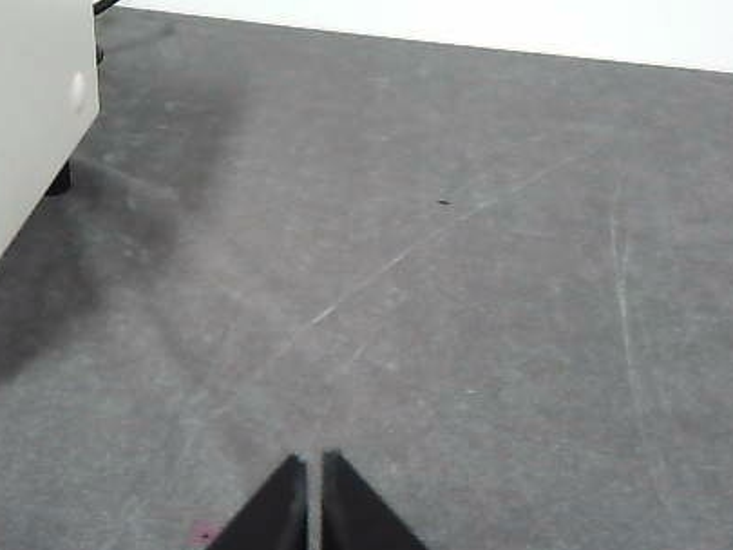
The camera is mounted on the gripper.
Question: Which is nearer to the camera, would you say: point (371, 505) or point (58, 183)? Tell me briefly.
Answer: From the camera's viewpoint, the closer of point (371, 505) and point (58, 183) is point (371, 505).

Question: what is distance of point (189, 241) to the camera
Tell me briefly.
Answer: The estimated depth of point (189, 241) from the camera is 38.7 cm.

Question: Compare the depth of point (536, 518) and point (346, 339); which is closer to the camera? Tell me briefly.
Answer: Out of point (536, 518) and point (346, 339), closest to the camera is point (536, 518).

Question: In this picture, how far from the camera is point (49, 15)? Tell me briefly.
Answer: Measured from the camera, point (49, 15) is 32.4 cm away.

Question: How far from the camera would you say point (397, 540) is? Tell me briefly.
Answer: The camera is separated from point (397, 540) by 9.3 cm.

